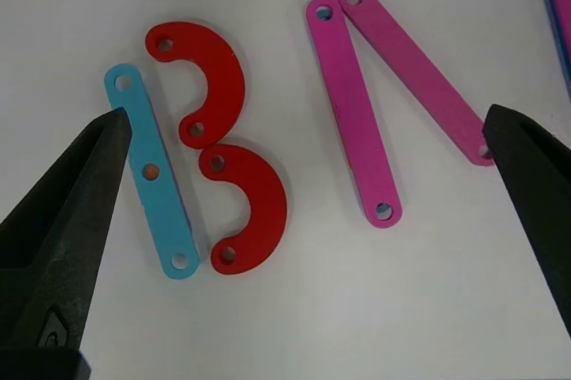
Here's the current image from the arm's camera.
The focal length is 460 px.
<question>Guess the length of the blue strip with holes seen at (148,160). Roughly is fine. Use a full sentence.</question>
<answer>In real life, the blue strip with holes seen at (148,160) is about 120 millimeters long.</answer>
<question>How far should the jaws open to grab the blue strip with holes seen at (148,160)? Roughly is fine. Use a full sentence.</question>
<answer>A gripper closing on the blue strip with holes seen at (148,160) needs an opening of about 21 millimeters.</answer>
